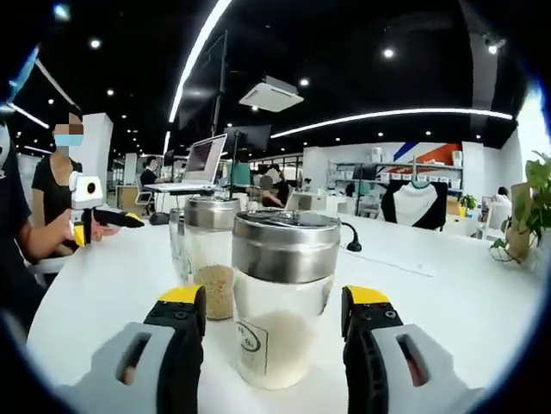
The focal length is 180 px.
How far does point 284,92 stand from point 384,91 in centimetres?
200.5

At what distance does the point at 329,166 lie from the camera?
5471 mm

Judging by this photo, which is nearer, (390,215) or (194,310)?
(194,310)

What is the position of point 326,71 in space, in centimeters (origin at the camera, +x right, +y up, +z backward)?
(91.9, 234.9, -241.8)

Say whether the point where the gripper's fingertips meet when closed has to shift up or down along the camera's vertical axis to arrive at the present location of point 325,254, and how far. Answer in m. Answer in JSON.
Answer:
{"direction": "up", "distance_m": 0.035}

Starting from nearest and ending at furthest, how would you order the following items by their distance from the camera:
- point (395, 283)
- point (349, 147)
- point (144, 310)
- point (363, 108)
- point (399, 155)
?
point (144, 310) → point (395, 283) → point (363, 108) → point (399, 155) → point (349, 147)

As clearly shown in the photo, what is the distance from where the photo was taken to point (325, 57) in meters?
2.056

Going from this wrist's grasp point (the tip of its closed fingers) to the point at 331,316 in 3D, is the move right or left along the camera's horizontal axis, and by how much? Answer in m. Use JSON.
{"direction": "right", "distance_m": 0.054}

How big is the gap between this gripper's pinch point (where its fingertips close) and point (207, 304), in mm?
86

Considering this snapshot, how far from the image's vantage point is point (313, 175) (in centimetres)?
563.4

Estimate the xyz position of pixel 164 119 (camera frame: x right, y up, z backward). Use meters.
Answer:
(-3.216, 2.560, -4.192)

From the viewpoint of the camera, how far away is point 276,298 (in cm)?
7.0

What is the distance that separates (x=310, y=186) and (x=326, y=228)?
5.738m

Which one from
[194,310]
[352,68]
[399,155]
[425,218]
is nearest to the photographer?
[194,310]

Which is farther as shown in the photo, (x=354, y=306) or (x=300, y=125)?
(x=300, y=125)

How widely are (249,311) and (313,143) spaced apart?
6.212m

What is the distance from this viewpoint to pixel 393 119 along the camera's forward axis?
3.486 meters

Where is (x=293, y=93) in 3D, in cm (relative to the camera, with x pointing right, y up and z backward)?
(34.1, 198.6, -274.9)

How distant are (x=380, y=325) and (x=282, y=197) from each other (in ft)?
8.267

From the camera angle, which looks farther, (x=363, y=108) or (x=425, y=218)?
(x=363, y=108)

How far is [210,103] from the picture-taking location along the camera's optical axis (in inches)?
27.12

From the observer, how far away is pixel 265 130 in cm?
195.0

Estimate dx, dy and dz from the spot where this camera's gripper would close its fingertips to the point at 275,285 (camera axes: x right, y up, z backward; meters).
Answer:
(-0.010, 0.023, 0.058)

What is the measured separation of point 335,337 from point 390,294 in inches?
4.96

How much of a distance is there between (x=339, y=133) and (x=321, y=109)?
4.839ft

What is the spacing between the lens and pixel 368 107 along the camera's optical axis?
3297 mm

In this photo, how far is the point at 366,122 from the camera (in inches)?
161.67
